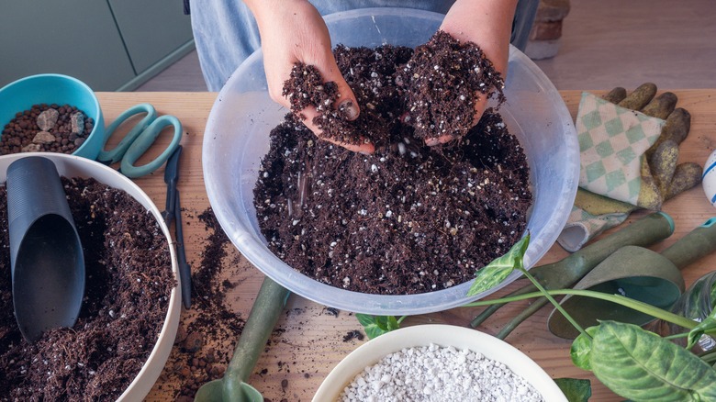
- I'm curious how wide the dark soil pile near (x=389, y=186) is.
(A) 26.6 cm
(B) 17.9 cm
(C) 12.0 cm
- A
- Quick check: width of the black plastic scoop?
(A) 3.2 cm
(B) 30.9 cm
(C) 6.9 cm
(D) 14.6 cm
- C
- Planning a pinch grasp on the teal handled scissors: how wide is it?
(A) 9.6 cm
(B) 14.0 cm
- A
- The clear plastic tub near (x=261, y=116): how wide?
(A) 58.9 cm
(B) 87.4 cm
(C) 39.6 cm
- C
